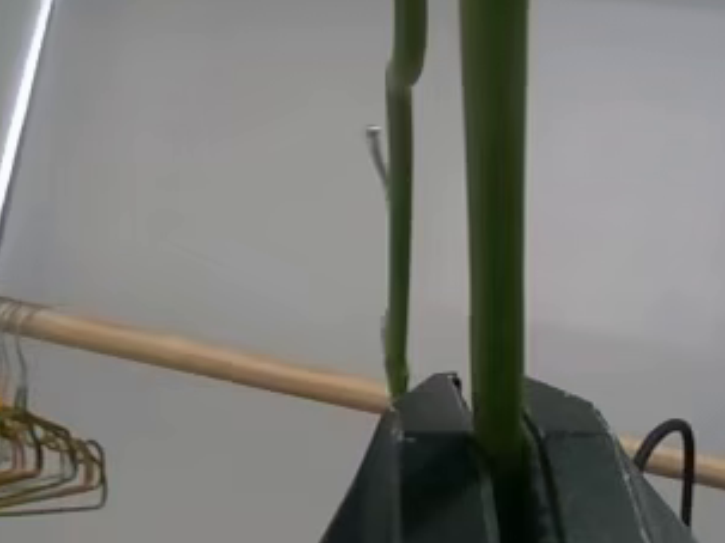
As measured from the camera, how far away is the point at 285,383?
768 millimetres

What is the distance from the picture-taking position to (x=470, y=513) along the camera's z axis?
6.8 cm

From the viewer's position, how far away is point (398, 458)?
0.243 ft

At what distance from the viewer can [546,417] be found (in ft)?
0.254

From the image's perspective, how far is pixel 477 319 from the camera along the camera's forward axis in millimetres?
77

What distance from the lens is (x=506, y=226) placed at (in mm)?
72

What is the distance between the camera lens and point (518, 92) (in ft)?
0.216

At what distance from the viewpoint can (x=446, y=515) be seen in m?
0.068
